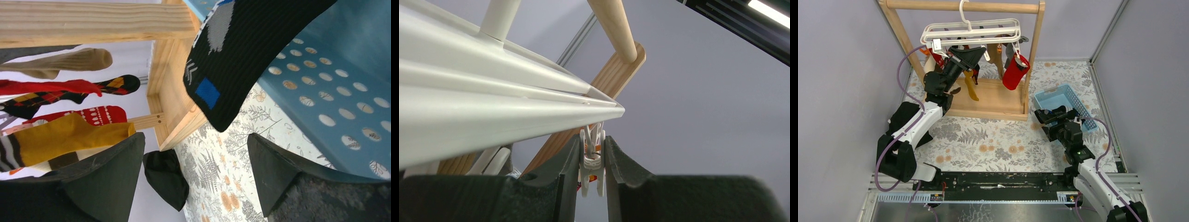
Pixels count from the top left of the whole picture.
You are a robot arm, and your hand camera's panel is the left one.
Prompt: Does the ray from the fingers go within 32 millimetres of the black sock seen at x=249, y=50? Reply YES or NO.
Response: NO.

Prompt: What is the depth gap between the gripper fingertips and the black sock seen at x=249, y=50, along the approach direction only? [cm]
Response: 3.1

